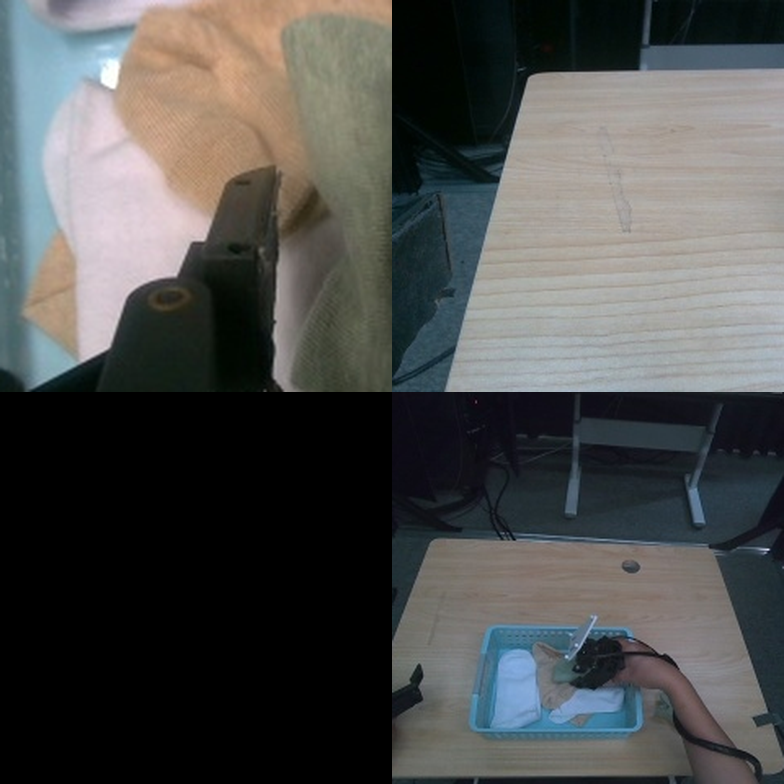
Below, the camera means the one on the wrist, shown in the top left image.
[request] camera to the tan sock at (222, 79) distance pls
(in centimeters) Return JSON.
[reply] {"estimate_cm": 14.1}
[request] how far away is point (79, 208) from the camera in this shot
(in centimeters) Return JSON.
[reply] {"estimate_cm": 14.1}
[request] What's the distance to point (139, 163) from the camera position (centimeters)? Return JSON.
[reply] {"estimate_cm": 13.6}
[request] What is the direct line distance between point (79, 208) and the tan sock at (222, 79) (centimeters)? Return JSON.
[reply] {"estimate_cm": 4.9}
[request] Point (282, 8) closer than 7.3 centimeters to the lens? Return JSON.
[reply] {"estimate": false}
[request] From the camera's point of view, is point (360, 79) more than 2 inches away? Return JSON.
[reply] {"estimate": true}
